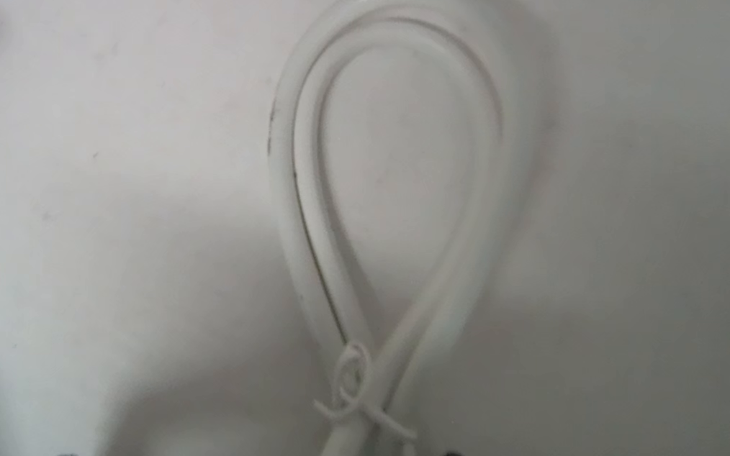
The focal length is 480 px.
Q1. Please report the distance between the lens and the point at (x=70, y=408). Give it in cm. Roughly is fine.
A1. About 10 centimeters

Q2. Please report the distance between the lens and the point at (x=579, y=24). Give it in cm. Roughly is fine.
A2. About 13 centimeters

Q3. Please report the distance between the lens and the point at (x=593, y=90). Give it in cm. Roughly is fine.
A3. About 13 centimeters

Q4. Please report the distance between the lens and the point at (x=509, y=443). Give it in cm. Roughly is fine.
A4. About 11 centimeters

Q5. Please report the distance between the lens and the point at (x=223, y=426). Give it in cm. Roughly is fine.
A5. About 10 centimeters

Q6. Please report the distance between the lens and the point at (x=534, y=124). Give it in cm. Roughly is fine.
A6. About 12 centimeters

